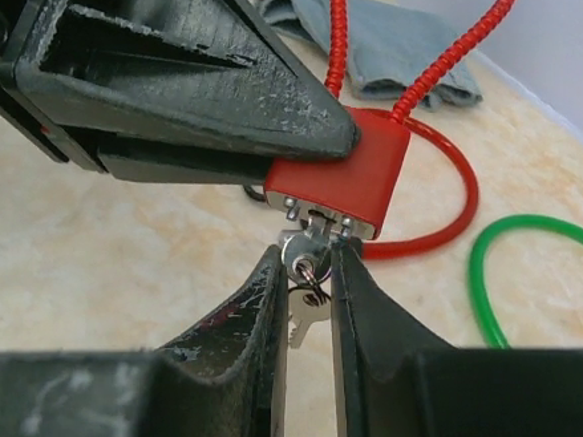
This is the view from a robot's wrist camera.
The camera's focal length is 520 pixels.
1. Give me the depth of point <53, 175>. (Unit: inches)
15.4 inches
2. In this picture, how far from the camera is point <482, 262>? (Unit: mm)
415 millimeters
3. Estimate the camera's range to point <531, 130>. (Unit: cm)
59.8 centimeters
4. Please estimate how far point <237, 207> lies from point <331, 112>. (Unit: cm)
28.0 centimeters
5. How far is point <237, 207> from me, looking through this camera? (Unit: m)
0.410 meters
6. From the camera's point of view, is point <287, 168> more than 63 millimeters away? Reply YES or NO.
YES
